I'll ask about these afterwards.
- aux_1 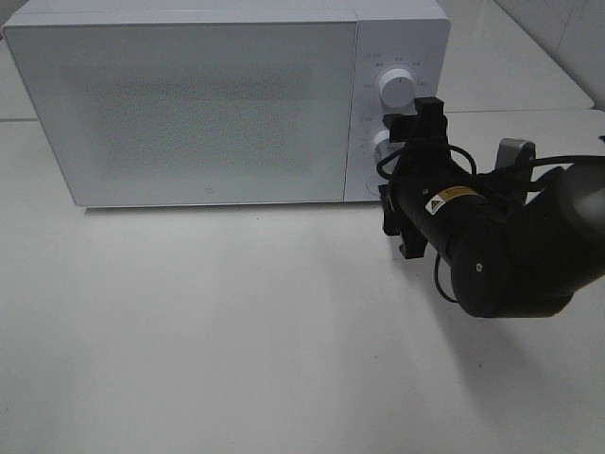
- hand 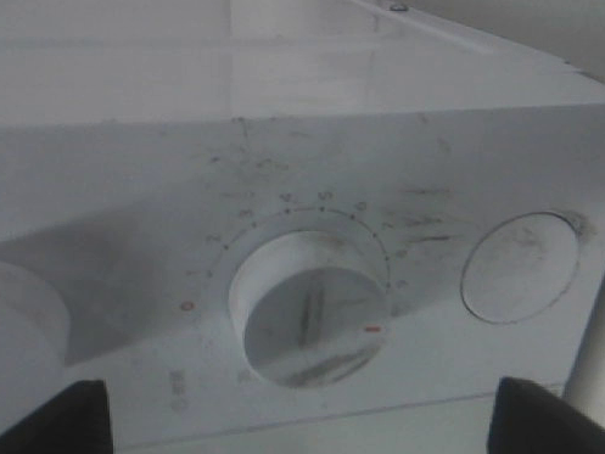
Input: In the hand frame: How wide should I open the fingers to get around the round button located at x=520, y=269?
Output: A grasp on the round button located at x=520, y=269 requires a jaw opening of about 1.4 inches.
